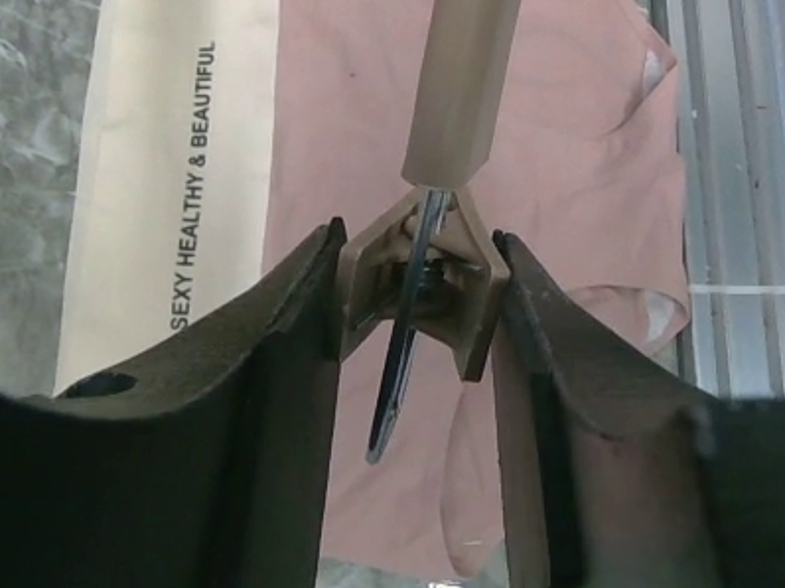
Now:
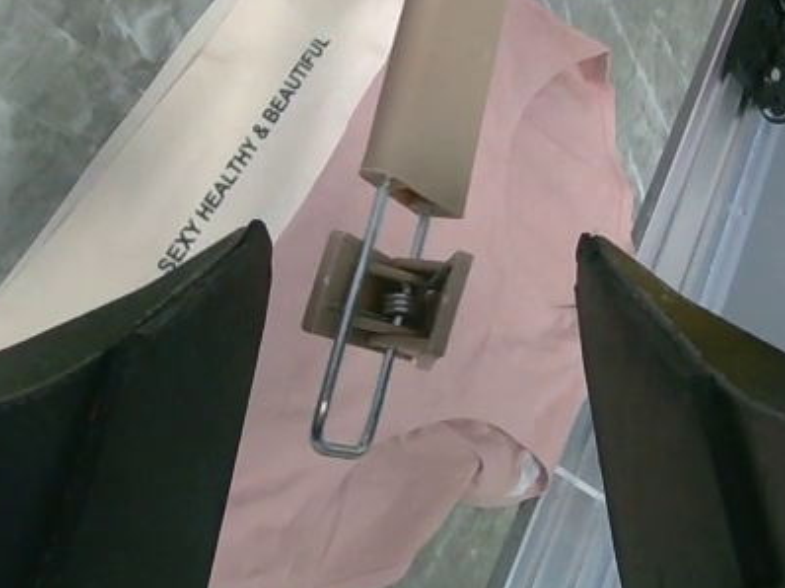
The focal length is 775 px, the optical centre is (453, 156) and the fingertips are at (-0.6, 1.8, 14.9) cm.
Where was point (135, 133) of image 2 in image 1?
[87, 230]
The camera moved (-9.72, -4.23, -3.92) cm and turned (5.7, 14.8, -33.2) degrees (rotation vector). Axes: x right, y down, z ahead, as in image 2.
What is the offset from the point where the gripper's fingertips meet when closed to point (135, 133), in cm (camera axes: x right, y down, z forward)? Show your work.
Same point in image 1: (87, 230)
Lens distortion: small
Without the rotation = (87, 230) rotated by (-5.7, -14.8, 33.2) degrees = (-187, 9)
Shift in x = -187 - 135 = -322 px
Pixels from centre = -187 - 453 = -640 px
Depth = (focal length · move right - pixels from centre · move ahead) / shift = (775 · (-9.72) - (-640) · (-3.92)) / (-322) = (-7533 - 2508.8) / (-322) = -10041.8 / (-322) = 31.2 cm
Right of the camera = (x - centre x) · depth / focal length = (135 - 453) · 31.2 / 775 = -12.8 cm
Down from the camera = (y - centre y) · depth / focal length = (133 - 156) · 31.2 / 775 = -0.9 cm
From the fingertips = (right, down, depth) - fingertips = (-12.8, -0.9, 31.2) - (-0.6, 1.8, 14.9) = (-12.2, -2.7, 16.3) cm
Between the fingers? no
